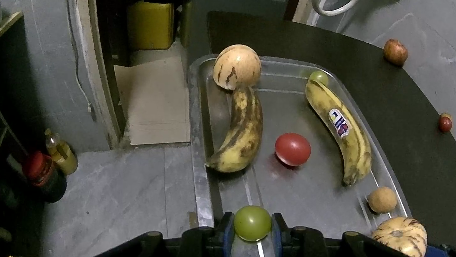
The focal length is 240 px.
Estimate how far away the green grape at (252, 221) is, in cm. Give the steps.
Actual size ~ 2.5 cm
Opposite edges: (252, 205), (252, 242)
Apparent size = 242 - 205 = 37 px
Distance from the camera = focal length * actual size / apparent size = 240 * 2.5 / 37 = 16.2 cm
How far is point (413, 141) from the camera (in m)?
0.30
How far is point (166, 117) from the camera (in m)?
1.16
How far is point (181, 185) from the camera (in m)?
0.99
